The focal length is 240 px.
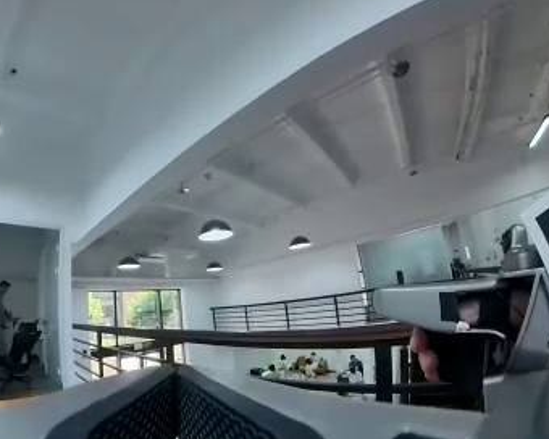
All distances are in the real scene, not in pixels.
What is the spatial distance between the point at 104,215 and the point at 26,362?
2556mm

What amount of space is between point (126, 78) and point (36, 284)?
15.312 ft

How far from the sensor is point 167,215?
563.3cm

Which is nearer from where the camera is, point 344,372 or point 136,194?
point 136,194

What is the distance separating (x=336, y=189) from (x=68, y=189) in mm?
5977

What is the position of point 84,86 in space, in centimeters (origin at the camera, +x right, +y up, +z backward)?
(-195.3, 162.0, -203.2)

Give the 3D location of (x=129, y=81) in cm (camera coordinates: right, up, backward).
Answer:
(-142.0, 157.7, -217.9)

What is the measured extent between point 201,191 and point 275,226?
3169 millimetres

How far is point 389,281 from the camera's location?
6674 mm

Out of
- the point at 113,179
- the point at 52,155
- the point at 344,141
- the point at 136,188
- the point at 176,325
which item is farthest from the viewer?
the point at 176,325

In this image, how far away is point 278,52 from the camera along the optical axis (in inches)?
49.16

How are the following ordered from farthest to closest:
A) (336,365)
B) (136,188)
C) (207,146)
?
(336,365)
(136,188)
(207,146)

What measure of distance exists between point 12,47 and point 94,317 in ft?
19.385

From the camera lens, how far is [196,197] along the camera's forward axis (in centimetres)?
501.1

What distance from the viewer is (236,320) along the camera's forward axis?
7611mm

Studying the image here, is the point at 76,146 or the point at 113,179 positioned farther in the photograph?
the point at 76,146

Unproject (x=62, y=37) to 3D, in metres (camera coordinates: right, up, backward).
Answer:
(-1.774, 1.874, -1.470)

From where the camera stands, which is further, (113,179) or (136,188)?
(113,179)

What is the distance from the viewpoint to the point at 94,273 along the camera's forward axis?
4.585 metres

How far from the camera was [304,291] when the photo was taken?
6973mm

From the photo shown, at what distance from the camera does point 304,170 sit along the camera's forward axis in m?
5.392

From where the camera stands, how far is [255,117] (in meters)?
1.391

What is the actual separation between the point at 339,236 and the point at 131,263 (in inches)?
209.73
